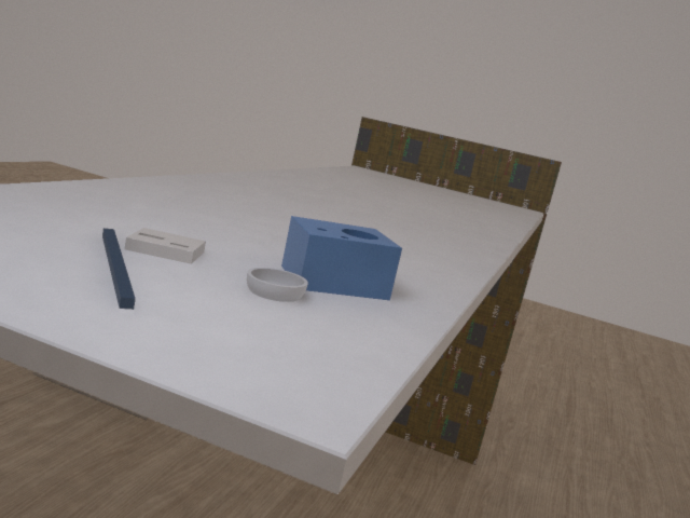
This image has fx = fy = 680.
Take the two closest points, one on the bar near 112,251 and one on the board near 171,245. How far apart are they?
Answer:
0.9 centimetres
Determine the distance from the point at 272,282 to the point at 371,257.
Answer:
12.1 centimetres
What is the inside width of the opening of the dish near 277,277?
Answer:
6.0 centimetres
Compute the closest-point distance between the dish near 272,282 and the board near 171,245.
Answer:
8.0 centimetres
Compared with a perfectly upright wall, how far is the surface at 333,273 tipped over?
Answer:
0 deg
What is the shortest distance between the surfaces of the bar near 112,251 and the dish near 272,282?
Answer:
12.7 centimetres
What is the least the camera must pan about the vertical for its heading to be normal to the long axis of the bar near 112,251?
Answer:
68 deg
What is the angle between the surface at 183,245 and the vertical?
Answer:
87 deg
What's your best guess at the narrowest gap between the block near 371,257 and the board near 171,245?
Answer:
9.9 centimetres
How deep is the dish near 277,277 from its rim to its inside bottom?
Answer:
1.4 centimetres
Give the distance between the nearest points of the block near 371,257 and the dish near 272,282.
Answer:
0.6 centimetres
